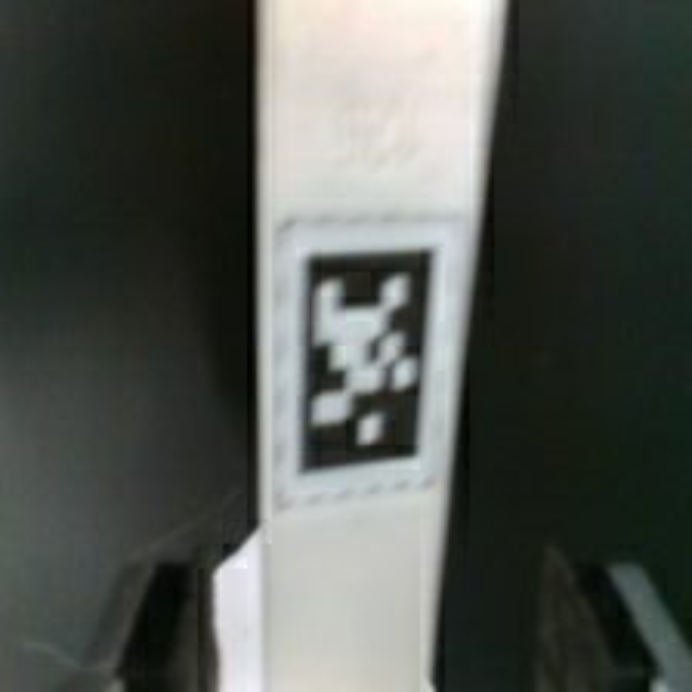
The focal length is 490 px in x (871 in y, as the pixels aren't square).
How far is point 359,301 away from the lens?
69 millimetres

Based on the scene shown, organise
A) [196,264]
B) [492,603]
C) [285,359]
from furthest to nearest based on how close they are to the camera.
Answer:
[492,603] → [196,264] → [285,359]

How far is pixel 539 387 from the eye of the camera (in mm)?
117

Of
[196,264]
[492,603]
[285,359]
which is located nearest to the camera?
[285,359]

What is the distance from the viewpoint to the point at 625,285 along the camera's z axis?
0.116m

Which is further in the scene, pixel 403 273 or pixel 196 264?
pixel 196 264

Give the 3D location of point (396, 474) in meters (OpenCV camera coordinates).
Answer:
(0.007, 0.012, 0.078)

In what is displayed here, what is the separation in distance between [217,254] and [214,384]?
16 millimetres

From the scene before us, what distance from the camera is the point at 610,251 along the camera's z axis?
0.113 metres

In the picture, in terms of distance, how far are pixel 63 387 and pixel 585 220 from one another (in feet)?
0.362

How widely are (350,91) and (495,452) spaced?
0.246ft

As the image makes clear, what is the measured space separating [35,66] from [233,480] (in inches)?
2.21

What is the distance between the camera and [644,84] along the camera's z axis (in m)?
0.104

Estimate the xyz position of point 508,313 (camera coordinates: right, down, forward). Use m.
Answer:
(0.036, -0.003, 0.110)

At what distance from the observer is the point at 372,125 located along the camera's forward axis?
6.4cm

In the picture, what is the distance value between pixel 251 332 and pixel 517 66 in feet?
0.200

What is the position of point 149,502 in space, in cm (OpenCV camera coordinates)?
(-4.2, 1.9, 10.3)

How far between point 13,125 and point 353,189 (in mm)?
60

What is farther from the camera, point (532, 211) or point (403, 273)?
point (532, 211)

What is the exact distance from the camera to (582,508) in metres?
0.129

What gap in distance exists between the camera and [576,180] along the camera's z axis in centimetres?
10.6

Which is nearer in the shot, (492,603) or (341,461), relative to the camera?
(341,461)

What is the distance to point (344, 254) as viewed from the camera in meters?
0.067
